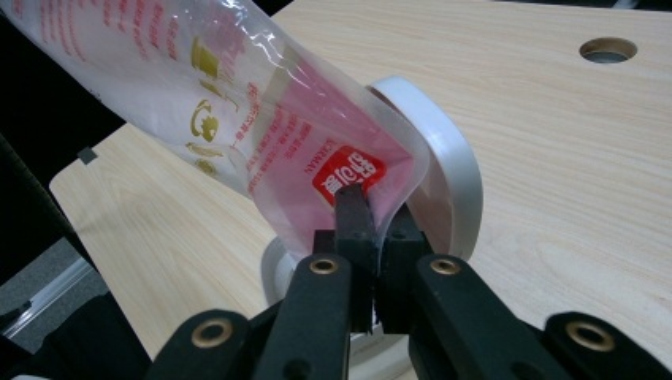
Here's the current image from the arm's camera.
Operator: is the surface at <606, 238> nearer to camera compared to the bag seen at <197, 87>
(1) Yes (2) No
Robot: (2) No
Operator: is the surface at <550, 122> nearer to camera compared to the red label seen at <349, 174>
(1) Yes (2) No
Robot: (2) No
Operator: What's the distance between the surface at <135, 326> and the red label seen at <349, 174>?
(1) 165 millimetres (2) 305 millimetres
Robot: (2) 305 millimetres
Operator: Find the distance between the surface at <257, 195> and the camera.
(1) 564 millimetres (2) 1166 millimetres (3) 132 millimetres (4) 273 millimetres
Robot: (3) 132 millimetres
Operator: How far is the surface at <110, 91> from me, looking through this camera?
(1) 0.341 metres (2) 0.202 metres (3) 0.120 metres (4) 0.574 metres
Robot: (3) 0.120 metres
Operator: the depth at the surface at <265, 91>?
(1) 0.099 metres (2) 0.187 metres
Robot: (1) 0.099 metres
